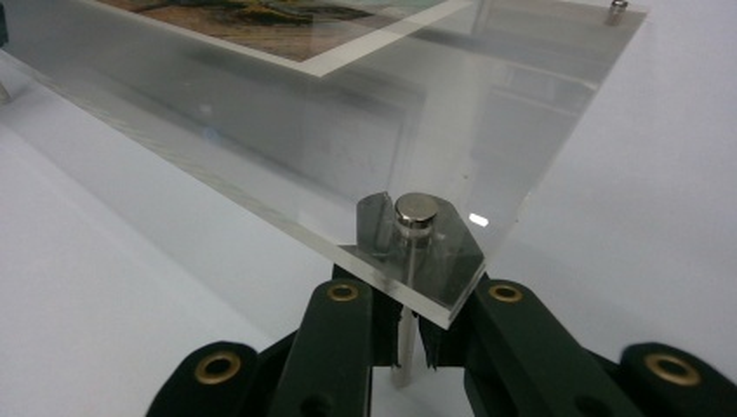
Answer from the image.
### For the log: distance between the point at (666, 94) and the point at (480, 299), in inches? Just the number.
6.8

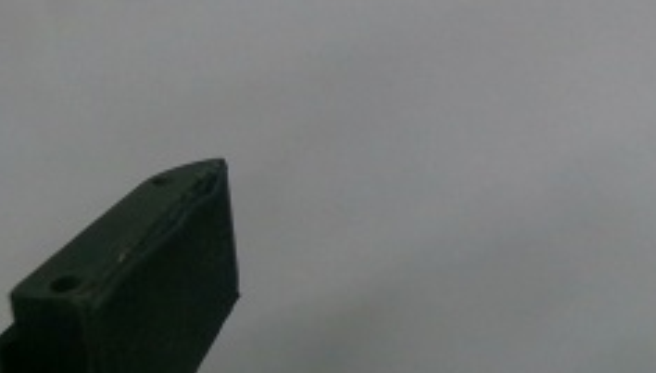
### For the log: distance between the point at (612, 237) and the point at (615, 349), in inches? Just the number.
1.0

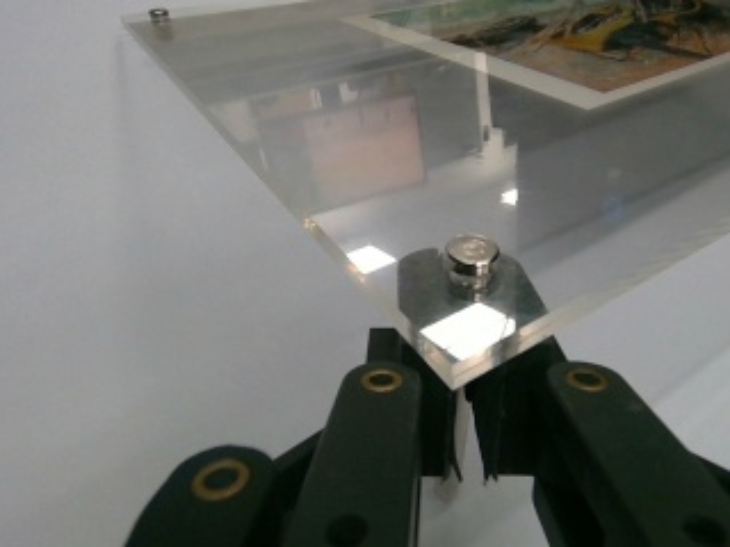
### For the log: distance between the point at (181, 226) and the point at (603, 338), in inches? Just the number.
5.3

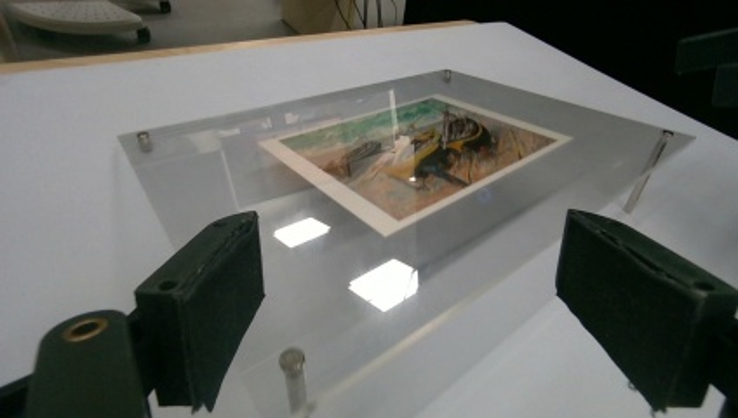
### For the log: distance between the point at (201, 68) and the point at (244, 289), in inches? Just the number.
13.0

